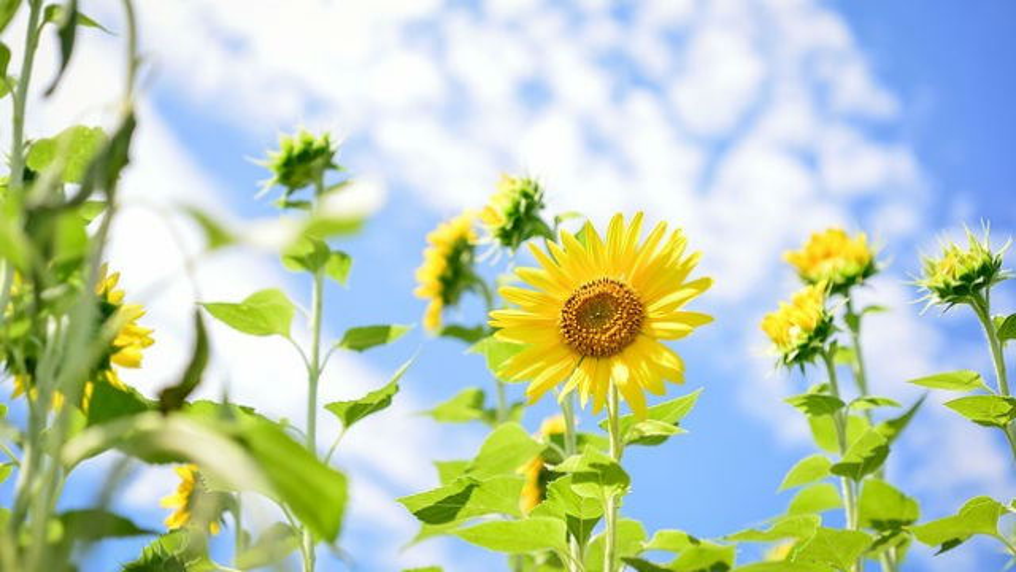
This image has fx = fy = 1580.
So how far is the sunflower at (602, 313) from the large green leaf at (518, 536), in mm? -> approx. 218 millimeters
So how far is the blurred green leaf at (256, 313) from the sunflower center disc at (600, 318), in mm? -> approx. 314 millimeters
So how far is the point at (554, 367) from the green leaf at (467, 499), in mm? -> approx. 149 millimeters
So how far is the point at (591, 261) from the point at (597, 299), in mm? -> approx. 32 millimeters
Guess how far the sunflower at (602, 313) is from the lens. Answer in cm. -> approx. 124.4 centimeters
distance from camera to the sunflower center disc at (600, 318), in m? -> approx. 1.245 meters
